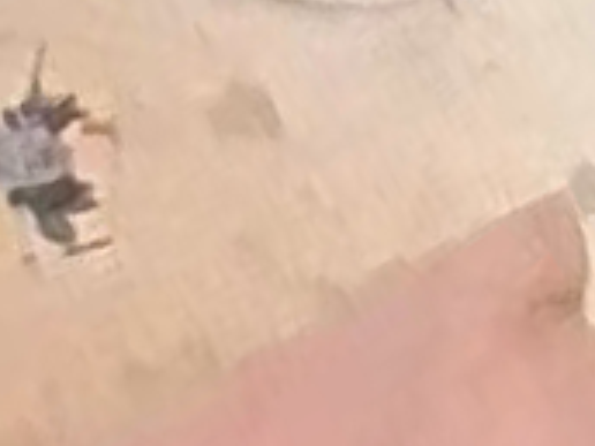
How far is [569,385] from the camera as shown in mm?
455

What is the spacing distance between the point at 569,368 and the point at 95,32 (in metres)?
0.199

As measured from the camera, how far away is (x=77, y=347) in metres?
0.481

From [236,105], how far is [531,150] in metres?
0.086

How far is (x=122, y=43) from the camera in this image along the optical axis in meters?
0.585

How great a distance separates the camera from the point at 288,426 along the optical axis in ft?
1.451

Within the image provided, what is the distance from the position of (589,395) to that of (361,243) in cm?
9.7

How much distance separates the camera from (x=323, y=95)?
0.573 metres

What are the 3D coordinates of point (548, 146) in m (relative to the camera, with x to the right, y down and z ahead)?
(0.072, -0.022, 0.563)

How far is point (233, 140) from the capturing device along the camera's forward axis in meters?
0.553

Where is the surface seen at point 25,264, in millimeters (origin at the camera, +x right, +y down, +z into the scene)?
(-71, 11, 509)

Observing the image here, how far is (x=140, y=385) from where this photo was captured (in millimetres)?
468

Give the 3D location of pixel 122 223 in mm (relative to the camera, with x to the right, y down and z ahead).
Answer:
(-47, 0, 524)

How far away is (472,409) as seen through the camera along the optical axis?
1.464ft

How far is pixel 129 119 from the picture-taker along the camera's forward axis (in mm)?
560
